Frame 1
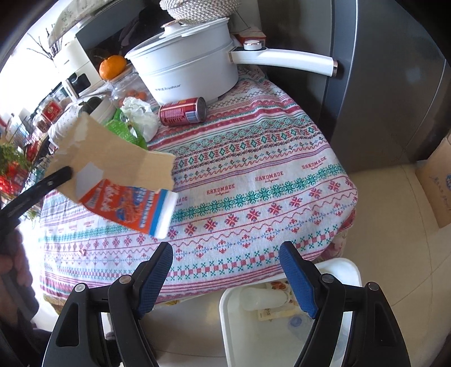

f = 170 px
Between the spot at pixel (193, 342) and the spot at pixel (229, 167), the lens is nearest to the spot at pixel (229, 167).
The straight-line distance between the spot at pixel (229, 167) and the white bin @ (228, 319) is 9 inches.
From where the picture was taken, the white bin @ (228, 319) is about 8 inches away.
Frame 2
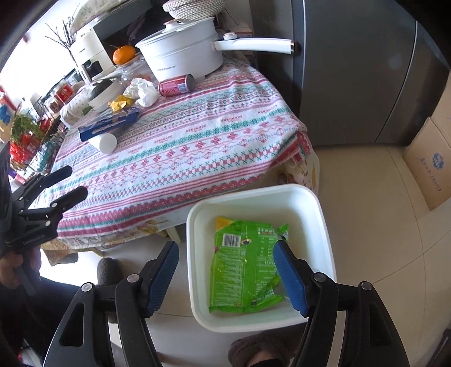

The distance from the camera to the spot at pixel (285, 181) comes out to 14 inches.
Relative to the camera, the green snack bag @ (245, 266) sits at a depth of 12 inches.
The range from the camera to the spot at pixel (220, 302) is 10 inches.
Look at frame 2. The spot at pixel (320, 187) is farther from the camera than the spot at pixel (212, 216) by 8 inches.
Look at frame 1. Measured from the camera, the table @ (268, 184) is 9 inches away.
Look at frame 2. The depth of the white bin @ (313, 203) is 10 inches.
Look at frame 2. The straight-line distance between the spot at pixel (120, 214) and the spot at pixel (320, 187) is 23 inches.
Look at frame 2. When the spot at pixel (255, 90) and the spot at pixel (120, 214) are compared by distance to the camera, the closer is the spot at pixel (120, 214).
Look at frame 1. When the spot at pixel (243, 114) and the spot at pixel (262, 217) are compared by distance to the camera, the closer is the spot at pixel (262, 217).
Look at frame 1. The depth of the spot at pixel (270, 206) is 8 inches.
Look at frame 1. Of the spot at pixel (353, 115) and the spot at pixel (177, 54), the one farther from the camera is the spot at pixel (353, 115).
